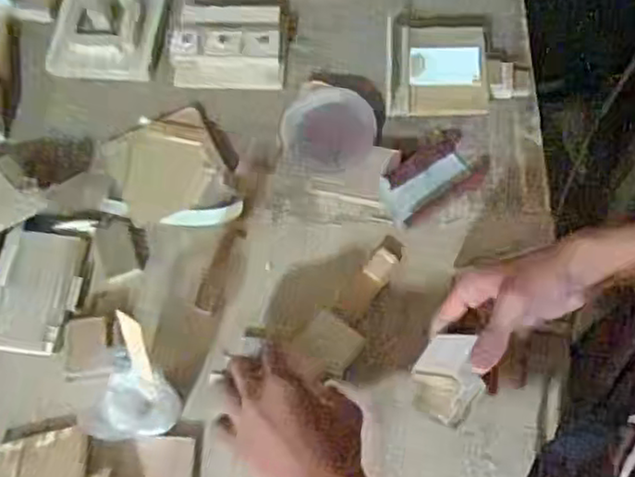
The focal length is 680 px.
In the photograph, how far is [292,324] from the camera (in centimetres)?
65.4

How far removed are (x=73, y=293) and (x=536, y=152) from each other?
0.493 metres

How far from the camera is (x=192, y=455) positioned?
0.610 m

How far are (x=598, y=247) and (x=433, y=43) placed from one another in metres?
0.342

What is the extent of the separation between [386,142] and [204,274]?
0.758ft

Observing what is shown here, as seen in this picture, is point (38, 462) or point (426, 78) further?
point (426, 78)

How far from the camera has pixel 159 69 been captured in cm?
76.8

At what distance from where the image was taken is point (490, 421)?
0.618 m

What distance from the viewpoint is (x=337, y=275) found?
2.205ft

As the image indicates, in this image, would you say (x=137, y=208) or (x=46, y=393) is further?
(x=137, y=208)

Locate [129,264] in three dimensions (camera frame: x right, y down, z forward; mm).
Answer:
(-187, 26, 685)

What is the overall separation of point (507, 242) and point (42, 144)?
0.508 m

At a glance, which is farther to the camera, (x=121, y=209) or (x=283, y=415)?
(x=121, y=209)

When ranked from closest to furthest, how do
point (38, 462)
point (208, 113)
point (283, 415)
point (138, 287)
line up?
point (283, 415) < point (38, 462) < point (138, 287) < point (208, 113)

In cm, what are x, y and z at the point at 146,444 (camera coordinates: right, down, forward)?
(-15.3, 18.4, 61.4)

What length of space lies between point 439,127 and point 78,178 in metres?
0.388

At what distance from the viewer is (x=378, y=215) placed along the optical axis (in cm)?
68.8

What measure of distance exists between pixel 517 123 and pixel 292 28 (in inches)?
10.82

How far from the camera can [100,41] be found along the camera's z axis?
76.2cm

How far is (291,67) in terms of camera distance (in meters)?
0.752

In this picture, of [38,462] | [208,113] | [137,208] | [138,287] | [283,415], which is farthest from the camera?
[137,208]

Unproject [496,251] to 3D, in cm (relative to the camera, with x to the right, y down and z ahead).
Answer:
(17.9, 1.3, 67.2)

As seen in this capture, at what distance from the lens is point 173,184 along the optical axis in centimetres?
101.4
